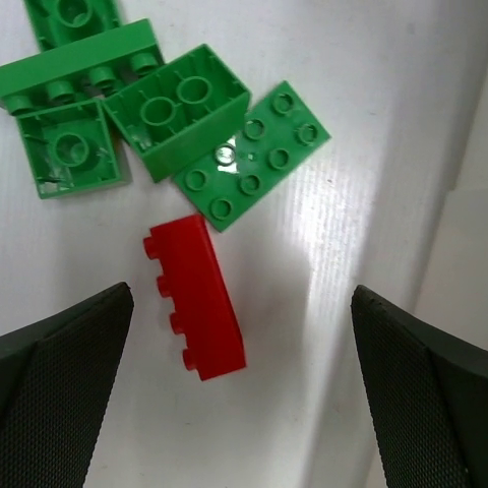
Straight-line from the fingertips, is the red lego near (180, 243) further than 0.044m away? no
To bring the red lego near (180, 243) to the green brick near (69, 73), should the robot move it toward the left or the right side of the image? left
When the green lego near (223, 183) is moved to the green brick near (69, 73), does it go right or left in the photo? left
